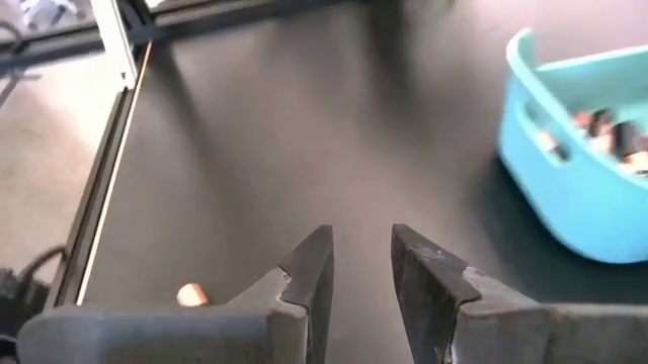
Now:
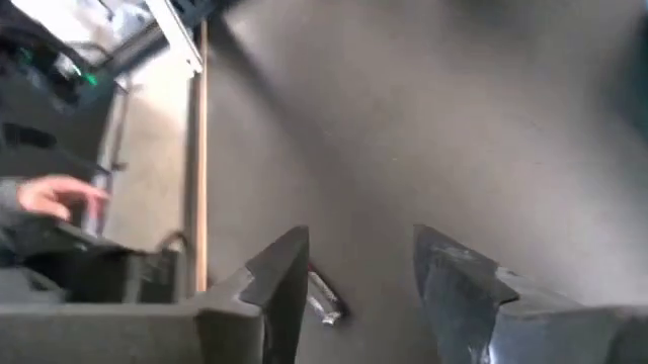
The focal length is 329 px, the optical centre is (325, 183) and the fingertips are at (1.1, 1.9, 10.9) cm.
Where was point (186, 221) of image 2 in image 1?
[73, 237]
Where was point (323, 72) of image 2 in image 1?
[255, 124]
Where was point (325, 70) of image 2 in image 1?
[257, 123]
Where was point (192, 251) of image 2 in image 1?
[73, 267]
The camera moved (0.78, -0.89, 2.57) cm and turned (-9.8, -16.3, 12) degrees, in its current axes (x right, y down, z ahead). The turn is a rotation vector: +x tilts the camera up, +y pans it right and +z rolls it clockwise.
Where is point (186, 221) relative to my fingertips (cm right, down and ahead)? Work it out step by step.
Match in image 1: (73, 237)
Lens distortion: small, but there's too little parallax to triangulate reliably
Estimated depth ≈ 29.2 cm
Right of the camera = (x - centre x) × depth / focal length = (186 - 325) × 29.2 / 329 = -12.3 cm
Down from the camera = (y - centre y) × depth / focal length = (221 - 183) × 29.2 / 329 = 3.4 cm
Offset = (right, down, depth) - fingertips = (-12.3, 3.4, 29.2) - (1.1, 1.9, 10.9) = (-13.4, 1.5, 18.3) cm
Would closing now pinch that exact spot? no
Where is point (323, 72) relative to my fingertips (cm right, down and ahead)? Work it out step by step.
Match in image 1: (255, 124)
Lens distortion: small
With the camera's turn undone = (255, 124) rotated by (9.8, 16.3, -12) degrees = (331, 72)
Disparity in x = 331 - 323 = 8 px, too small to triangulate
Estimated depth ≈ 29.4 cm
Right of the camera = (x - centre x) × depth / focal length = (323 - 325) × 29.4 / 329 = -0.2 cm
Down from the camera = (y - centre y) × depth / focal length = (72 - 183) × 29.4 / 329 = -9.9 cm
Offset = (right, down, depth) - fingertips = (-0.2, -9.9, 29.4) - (1.1, 1.9, 10.9) = (-1.3, -11.8, 18.5) cm
Would closing now pinch that exact spot? no
